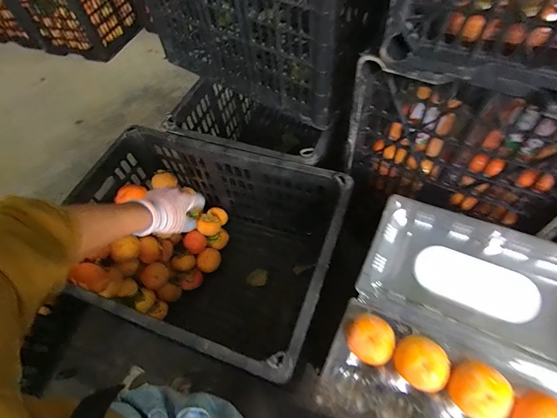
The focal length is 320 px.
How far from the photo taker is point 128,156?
2.237 feet

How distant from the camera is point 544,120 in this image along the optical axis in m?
0.39

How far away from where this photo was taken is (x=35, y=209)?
30.7cm

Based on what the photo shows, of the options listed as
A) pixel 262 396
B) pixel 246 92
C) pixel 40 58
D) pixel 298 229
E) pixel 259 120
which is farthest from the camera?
pixel 40 58

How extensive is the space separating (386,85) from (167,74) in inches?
38.98

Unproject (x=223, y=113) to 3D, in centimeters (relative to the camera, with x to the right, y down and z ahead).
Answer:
(-15.0, -26.1, 88.1)

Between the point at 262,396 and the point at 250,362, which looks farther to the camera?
the point at 262,396

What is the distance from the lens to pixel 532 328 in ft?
1.21

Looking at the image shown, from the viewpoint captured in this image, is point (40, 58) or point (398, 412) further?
point (40, 58)

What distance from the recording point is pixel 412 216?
1.462 ft

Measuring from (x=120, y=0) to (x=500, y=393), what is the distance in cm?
170.7

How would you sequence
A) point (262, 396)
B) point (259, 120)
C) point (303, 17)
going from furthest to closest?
point (259, 120)
point (262, 396)
point (303, 17)

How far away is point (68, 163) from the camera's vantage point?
106.2 cm

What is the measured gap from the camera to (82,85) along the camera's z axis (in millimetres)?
1261

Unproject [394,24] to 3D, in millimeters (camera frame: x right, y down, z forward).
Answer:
(138, -219, 380)

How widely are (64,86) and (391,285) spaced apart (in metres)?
1.41

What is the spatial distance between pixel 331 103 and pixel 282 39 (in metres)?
0.14

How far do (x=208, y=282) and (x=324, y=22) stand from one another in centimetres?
61.3

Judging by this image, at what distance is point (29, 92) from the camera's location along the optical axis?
1.21 meters

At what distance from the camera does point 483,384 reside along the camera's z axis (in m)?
0.33

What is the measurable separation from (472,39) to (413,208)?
216 millimetres

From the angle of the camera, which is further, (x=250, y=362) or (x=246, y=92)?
(x=246, y=92)

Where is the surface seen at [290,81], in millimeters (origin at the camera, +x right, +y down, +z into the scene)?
(23, -243, 613)
